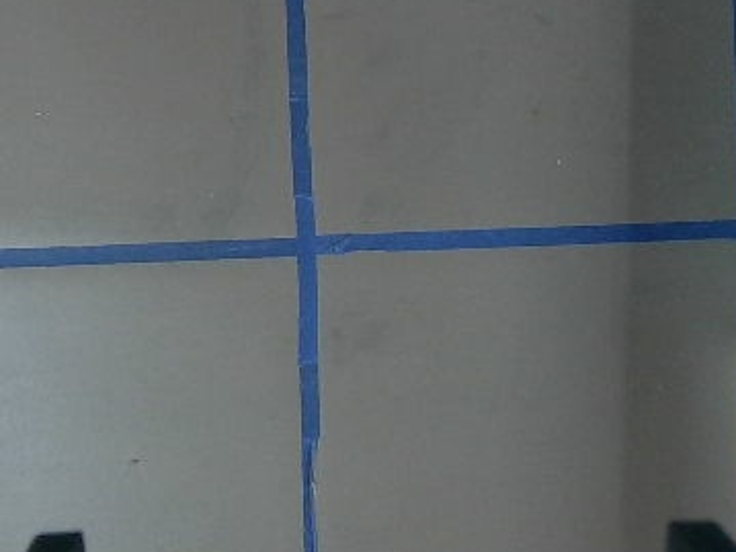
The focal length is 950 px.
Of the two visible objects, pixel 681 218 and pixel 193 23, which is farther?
pixel 681 218

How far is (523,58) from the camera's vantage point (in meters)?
0.499

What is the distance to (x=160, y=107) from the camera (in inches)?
19.01

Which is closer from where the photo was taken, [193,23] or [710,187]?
[193,23]

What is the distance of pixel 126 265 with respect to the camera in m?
0.490

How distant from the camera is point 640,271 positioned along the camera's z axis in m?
0.517

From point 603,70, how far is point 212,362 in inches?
10.15

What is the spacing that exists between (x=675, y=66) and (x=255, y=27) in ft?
0.733

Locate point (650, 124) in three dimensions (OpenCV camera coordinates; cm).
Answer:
(15.0, -8.1, 50.9)

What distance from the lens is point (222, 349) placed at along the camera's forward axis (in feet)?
1.640

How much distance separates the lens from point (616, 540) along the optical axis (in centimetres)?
53.1

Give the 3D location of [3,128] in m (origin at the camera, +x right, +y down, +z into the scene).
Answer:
(-0.189, -0.076, 0.476)

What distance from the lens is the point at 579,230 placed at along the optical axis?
0.512 m

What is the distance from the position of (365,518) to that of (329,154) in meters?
0.194

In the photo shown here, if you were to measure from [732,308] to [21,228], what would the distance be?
37.9 centimetres

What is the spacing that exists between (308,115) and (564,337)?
0.591ft

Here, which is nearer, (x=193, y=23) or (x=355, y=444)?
(x=193, y=23)

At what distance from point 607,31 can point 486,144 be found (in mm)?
88

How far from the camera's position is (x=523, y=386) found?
0.518 metres

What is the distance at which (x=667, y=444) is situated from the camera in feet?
1.733

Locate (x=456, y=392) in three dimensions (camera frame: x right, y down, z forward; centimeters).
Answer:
(4.6, 6.2, 51.4)
